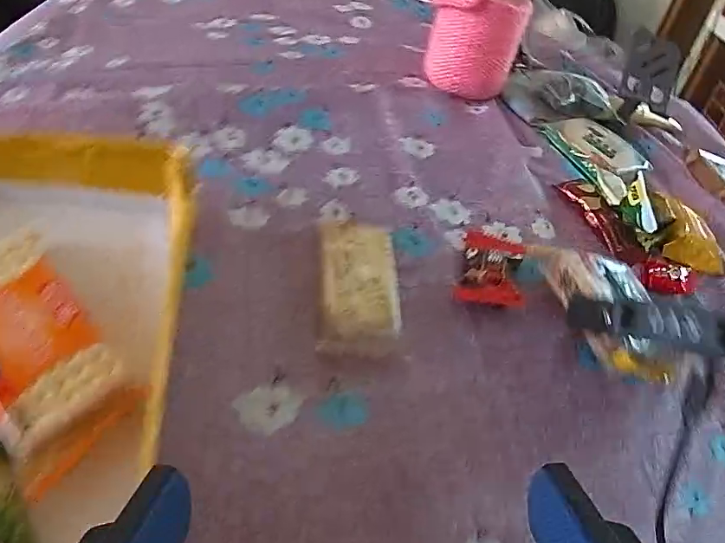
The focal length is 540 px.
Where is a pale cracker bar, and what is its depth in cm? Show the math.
Location: (357, 290)
Edges: (319, 288), (398, 288)
Span in the image = 398 − 319 = 79 px
Physical span ≈ 3.9 cm
Depth = focal length × physical span / span in the image = 540 × 3.9 / 79 = 26.7 cm
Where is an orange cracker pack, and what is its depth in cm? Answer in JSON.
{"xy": [26, 342], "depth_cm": 18.2}
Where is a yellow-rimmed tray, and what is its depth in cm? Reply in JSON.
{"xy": [173, 281], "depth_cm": 19.2}
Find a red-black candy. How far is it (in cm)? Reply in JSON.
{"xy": [489, 273], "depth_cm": 28.2}
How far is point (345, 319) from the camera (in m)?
0.245
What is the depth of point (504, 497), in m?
0.215
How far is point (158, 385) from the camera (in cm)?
16.6
